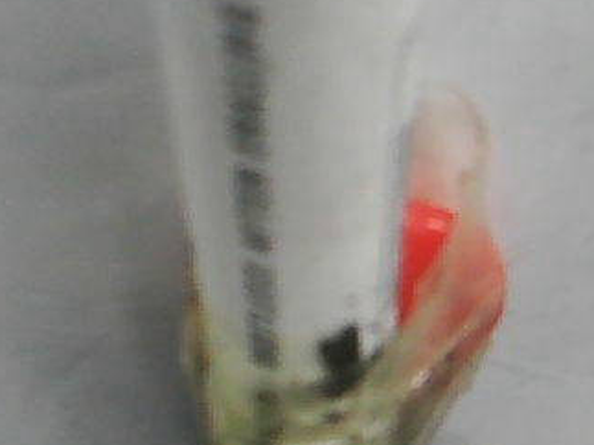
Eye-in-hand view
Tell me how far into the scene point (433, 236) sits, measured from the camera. 83 millimeters
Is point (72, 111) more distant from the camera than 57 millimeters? yes
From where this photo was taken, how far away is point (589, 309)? 109 millimeters
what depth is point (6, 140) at 81 millimeters
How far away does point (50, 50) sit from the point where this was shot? 75 millimeters
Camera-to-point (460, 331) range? 89 millimeters
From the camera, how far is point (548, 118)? 87 millimeters
